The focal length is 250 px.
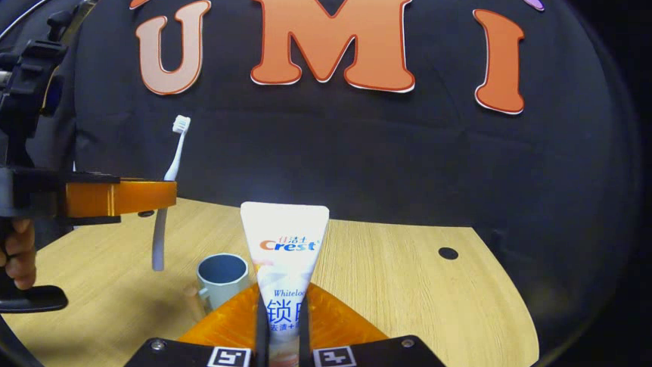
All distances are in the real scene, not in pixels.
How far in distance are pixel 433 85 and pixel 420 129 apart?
115 millimetres

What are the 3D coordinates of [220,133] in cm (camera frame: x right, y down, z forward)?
(-27.8, -15.3, 58.8)

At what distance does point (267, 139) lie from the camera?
57.9cm

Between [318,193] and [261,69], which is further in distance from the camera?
[318,193]

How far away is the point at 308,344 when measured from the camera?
0.075 metres

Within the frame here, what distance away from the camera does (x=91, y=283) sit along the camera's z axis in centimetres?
26.4

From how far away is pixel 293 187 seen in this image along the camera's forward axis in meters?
0.636

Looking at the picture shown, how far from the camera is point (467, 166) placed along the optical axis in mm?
529

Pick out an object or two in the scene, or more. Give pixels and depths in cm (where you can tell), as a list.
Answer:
- wooden desktop [397,279]: 42.3 cm
- white toothpaste tube [284,249]: 11.8 cm
- toothbrush [171,173]
- pale blue cup [221,278]

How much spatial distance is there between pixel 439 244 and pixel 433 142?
0.915ft

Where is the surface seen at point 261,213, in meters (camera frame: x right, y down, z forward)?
(-0.033, 0.018, 0.121)

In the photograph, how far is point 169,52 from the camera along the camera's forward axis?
47.7 centimetres

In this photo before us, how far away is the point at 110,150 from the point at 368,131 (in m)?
0.827

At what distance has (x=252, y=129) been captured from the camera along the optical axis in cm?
57.2

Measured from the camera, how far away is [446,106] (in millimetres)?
466

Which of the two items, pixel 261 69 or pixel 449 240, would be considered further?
pixel 449 240

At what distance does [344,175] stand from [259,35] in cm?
43.8
